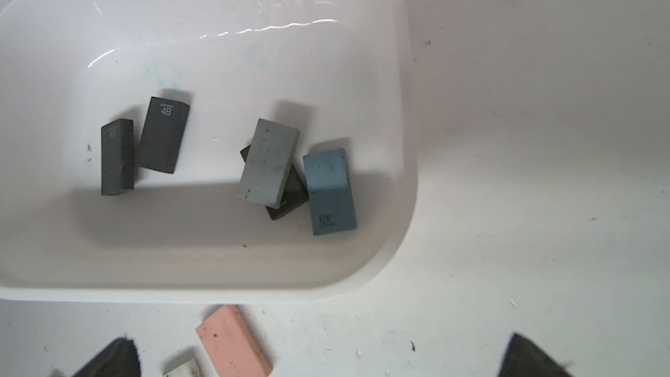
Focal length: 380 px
Query: Looking at the picture, what's the actual width of the black eraser at (165,117)? (Unit: cm) Tell me briefly.
Result: 2.7 centimeters
Query: Looking at this picture, how long is the black eraser at (165,117)? (Unit: cm) Tell me briefly.
Result: 4.4 centimeters or so.
Query: What's the distance from my viewpoint to the black eraser at (165,117)? (Unit: cm) Answer in a sentence.
Result: Its depth is about 24.5 centimeters.
Query: Tell me if the grey eraser at (273,145) would slide into a 1 centimeter opening without touching the sides.
Result: nope
Query: Roughly how far is the black eraser at (165,117) from the grey eraser at (273,145) in the actual scene? (Unit: cm) Answer in a sentence.
Result: I get 8.1 centimeters.
